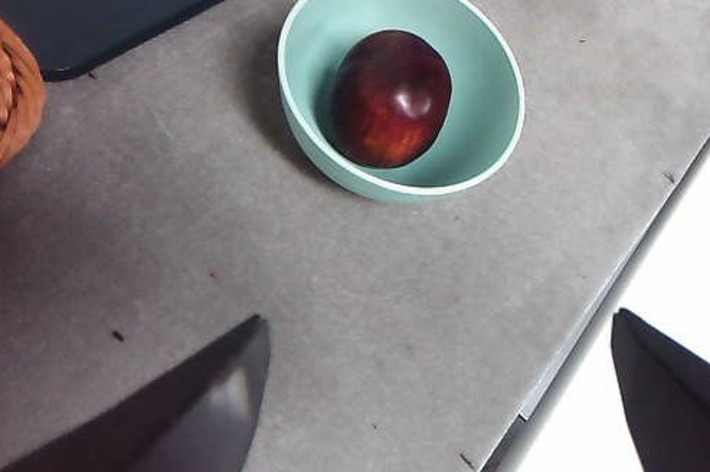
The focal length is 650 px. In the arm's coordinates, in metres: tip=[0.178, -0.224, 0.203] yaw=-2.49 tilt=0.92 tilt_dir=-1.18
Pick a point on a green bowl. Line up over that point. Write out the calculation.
Green bowl: pixel (491, 135)
Where the gripper would land: (303, 453)
Gap right in the image ≈ 0.076 m
Gap up in the image ≈ 0.151 m
Image right, in the arm's axes = (cos(yaw), sin(yaw)) = (cos(-2.49), sin(-2.49)) = (-0.795, -0.606)
Image up, in the arm's axes = (-sin(yaw), cos(yaw)) = (0.606, -0.795)
Move = gap right × image right + gap up × image up = 0.076 × (-0.795, -0.606) + 0.151 × (0.606, -0.795) = (0.031, -0.166) m
New position = tip + move = (0.178, -0.224) + (0.031, -0.166) = (0.209, -0.390) m
Length of the move = √(0.031² + (-0.166)²) = 0.169 m
Lined up already (within 0.02 m)? 0.169 ≥ 0.02, so no
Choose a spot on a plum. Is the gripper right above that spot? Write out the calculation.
Plum: pixel (389, 97)
Where the gripper would land: (303, 453)
Gap right in the image ≈ 0.014 m
Gap up in the image ≈ 0.142 m
Image right, in the arm's axes = (cos(yaw), sin(yaw)) = (cos(-2.49), sin(-2.49)) = (-0.795, -0.606)
Image up, in the arm's axes = (-sin(yaw), cos(yaw)) = (0.606, -0.795)
Move = gap right × image right + gap up × image up = 0.014 × (-0.795, -0.606) + 0.142 × (0.606, -0.795) = (0.075, -0.121) m
New position = tip + move = (0.178, -0.224) + (0.075, -0.121) = (0.253, -0.345) m
Length of the move = √(0.075² + (-0.121)²) = 0.142 m
Lined up (within 0.02 m)? 0.142 ≥ 0.02, so no
